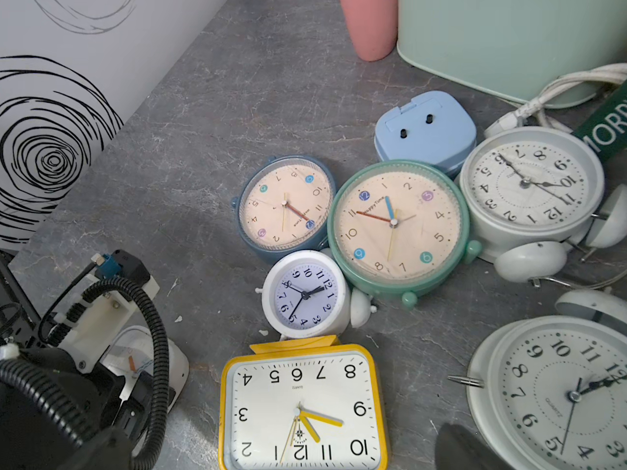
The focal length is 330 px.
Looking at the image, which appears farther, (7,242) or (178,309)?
(7,242)

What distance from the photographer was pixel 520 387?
24.6 centimetres

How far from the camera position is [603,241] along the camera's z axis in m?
0.284

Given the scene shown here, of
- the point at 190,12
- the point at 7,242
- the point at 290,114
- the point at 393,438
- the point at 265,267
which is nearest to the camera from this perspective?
the point at 393,438

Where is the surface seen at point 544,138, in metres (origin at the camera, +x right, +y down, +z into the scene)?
(0.205, -0.079, 0.321)

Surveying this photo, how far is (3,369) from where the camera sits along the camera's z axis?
134mm

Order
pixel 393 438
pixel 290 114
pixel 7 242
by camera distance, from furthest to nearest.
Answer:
pixel 7 242 > pixel 290 114 > pixel 393 438

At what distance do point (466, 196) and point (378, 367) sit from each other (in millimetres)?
162

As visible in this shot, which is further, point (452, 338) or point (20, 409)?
point (452, 338)

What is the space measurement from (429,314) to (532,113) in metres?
0.222

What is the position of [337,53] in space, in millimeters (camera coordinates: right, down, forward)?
(34, -255, 519)

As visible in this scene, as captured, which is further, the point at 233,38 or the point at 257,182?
the point at 233,38

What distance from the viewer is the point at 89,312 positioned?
238mm

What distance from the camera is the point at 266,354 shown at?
30.2cm

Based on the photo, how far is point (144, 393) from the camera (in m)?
0.257

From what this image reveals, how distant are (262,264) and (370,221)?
14.1 centimetres

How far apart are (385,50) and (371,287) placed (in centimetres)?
33.1

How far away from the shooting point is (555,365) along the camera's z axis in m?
0.248

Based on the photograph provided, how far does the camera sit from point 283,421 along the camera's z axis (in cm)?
28.3

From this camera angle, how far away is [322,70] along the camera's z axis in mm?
511

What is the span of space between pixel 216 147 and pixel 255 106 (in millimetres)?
86

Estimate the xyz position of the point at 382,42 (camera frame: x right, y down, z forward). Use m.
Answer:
(0.088, -0.236, 0.462)

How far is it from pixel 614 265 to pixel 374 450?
252 millimetres
